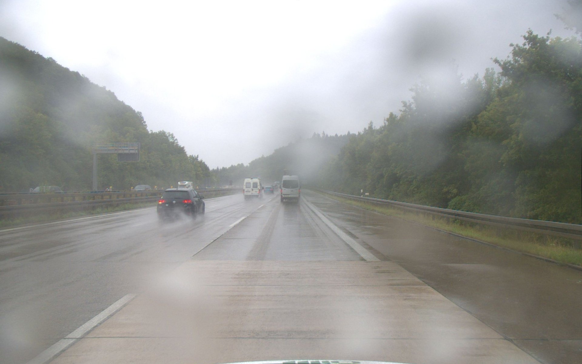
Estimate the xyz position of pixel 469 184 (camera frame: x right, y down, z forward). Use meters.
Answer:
(11.15, 0.31, 31.40)

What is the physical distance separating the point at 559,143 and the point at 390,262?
12153 mm

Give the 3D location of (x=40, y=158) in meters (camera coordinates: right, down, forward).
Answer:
(-37.40, -2.90, 71.81)

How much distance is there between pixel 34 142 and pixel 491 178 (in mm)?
67694

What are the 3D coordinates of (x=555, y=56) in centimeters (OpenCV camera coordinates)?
(890, -400, 1680)

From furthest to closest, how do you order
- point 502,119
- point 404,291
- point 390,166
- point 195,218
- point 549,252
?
point 390,166 > point 502,119 > point 195,218 > point 549,252 > point 404,291

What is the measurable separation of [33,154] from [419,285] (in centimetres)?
7483

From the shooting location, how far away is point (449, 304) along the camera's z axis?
6.39 metres

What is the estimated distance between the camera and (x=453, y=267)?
939 cm

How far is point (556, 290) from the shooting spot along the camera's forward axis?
7.25m

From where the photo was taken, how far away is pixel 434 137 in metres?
34.9

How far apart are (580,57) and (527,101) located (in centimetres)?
301

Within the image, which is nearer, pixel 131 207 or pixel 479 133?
pixel 479 133

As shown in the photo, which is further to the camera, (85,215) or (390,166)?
(390,166)

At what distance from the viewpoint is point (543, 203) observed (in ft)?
61.2

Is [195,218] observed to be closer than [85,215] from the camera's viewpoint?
Yes

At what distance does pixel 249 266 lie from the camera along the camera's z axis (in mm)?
9261

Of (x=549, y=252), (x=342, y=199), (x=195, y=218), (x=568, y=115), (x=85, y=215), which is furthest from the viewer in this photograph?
(x=342, y=199)

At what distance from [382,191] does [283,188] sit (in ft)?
32.8

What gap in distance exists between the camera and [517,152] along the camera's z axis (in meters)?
20.5

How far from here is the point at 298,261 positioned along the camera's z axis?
981 centimetres

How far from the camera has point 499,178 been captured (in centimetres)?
2291

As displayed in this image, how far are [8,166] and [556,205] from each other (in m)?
65.6
